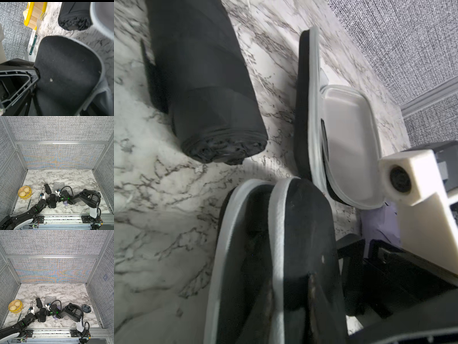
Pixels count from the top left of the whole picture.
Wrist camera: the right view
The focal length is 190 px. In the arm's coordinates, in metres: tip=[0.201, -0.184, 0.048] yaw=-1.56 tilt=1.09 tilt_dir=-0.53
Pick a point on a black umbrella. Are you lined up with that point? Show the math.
Black umbrella: at (207, 89)
Going straight down, the gripper lands at: (239, 279)
Offset right in the picture ≈ -0.050 m
Offset up in the picture ≈ 0.091 m
Picture right, in the arm's axes = (cos(yaw), sin(yaw)) = (cos(-1.56), sin(-1.56)) = (0.011, -1.000)
Picture up, in the arm's axes = (-sin(yaw), cos(yaw)) = (1.000, 0.011)
Move = offset right × picture right + offset up × picture up = -0.050 × (0.011, -1.000) + 0.091 × (1.000, 0.011) = (0.090, 0.051) m
Target = tip + move = (0.201, -0.184) + (0.090, 0.051) = (0.291, -0.133) m
Length of the move = √(0.090² + 0.051²) = 0.103 m
Lined up (within 0.02 m)? 0.103 ≥ 0.02, so no
